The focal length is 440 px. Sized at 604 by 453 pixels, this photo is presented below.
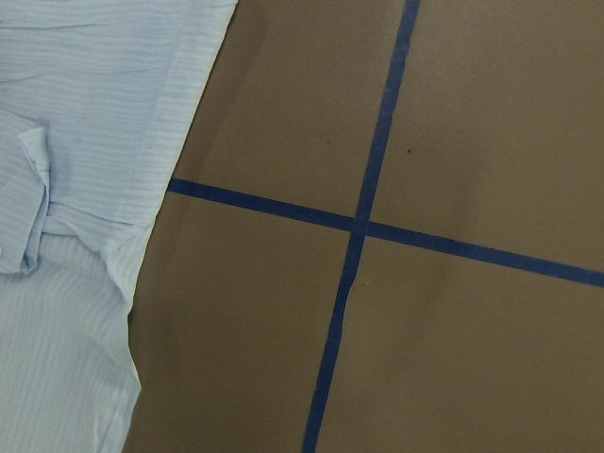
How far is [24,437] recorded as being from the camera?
0.298 meters

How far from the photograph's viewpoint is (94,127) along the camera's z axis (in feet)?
0.973

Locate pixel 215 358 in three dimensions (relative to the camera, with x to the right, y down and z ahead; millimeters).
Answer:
(-59, 90, 295)

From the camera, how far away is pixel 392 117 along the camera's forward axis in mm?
294

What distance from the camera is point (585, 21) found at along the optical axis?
0.950 ft

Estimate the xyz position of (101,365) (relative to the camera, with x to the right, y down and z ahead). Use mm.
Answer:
(-136, 95, 294)

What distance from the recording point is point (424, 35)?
0.294 meters

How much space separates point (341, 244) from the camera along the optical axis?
11.55 inches

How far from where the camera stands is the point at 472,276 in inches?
11.39

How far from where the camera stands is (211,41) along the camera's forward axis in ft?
0.932

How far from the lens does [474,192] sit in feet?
0.953

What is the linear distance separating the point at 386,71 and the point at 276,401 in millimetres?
234

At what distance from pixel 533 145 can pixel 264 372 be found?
23.5 centimetres

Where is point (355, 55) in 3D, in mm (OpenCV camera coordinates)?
(35, -115, 296)

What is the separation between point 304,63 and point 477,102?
0.119 metres

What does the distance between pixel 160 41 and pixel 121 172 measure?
93 millimetres

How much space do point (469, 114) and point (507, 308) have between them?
0.429 feet

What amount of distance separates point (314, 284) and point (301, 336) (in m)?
0.036
